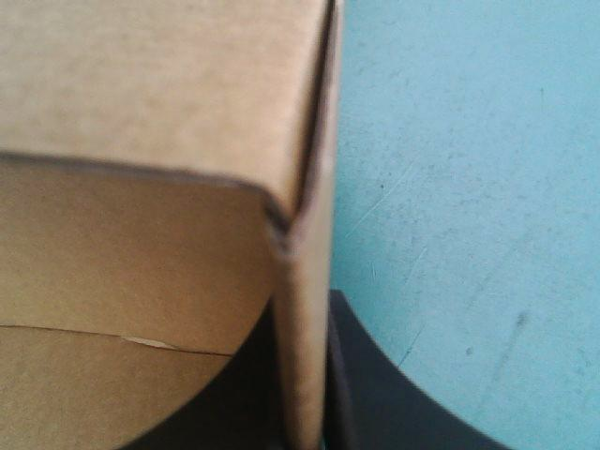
**Question:** The spot at pixel x=517, y=97 to the spot at pixel x=536, y=289, how far?
1. 5 inches 2. 3 inches 3. 8 inches
**Answer:** 1

**Question:** The spot at pixel x=400, y=150 to the spot at pixel x=535, y=419, how far?
1. 37 inches 2. 22 inches 3. 7 inches 4. 13 inches
**Answer:** 3

**Question:** The spot at pixel x=360, y=259 to the spot at pixel x=390, y=22, how far?
1. 4 inches 2. 6 inches 3. 9 inches
**Answer:** 2

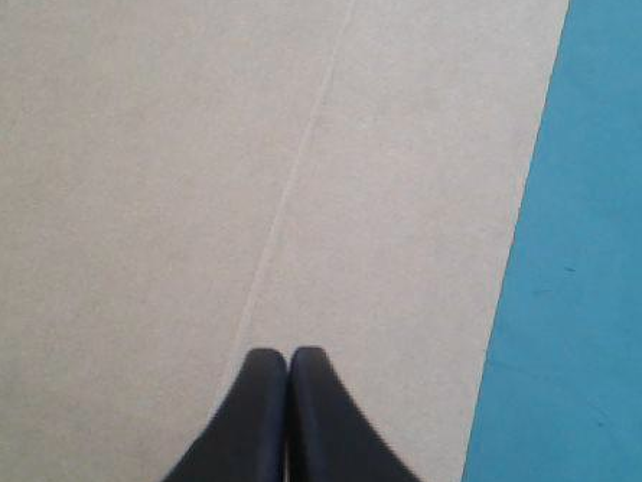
**Question:** The spot at pixel x=120, y=211 to the spot at pixel x=225, y=440, how far?
1. 9 inches 2. 5 inches 3. 3 inches 4. 16 inches
**Answer:** 1

**Question:** The spot at pixel x=345, y=31 to the spot at pixel x=282, y=93, how far?
1. 1 inch 2. 2 inches
**Answer:** 2

**Question:** The spot at pixel x=556, y=217 to the spot at pixel x=432, y=248, how far (inches)? A rough figure will do.
**Answer:** 2 inches

